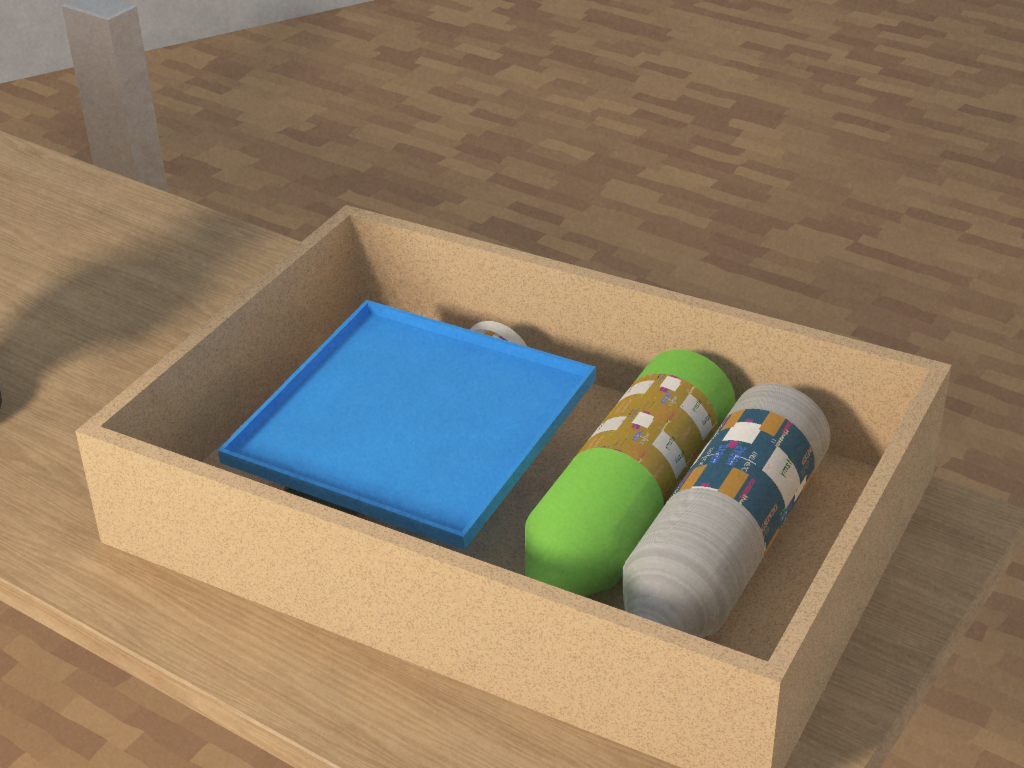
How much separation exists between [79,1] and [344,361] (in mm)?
2024

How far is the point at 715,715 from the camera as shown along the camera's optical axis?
1123 millimetres

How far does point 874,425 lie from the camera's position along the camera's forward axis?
1.410 metres

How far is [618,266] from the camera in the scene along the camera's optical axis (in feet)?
11.037

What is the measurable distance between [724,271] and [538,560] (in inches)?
84.98

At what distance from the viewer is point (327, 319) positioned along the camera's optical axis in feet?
5.218

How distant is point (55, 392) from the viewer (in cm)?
155.5

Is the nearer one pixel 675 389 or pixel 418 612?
pixel 418 612

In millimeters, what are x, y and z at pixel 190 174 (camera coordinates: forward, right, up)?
(3719, -735, 479)

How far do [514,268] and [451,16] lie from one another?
9.896ft

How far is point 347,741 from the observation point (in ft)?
3.931

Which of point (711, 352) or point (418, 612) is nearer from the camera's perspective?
point (418, 612)

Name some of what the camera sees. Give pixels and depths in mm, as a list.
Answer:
- bottle [626, 473]: 1303 mm

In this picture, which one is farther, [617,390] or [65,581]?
[617,390]

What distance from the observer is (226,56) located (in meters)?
4.220

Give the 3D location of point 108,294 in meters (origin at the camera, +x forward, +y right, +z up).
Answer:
(1.691, -0.419, 0.093)

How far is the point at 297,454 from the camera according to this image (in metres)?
1.360

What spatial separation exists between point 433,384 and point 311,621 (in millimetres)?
245
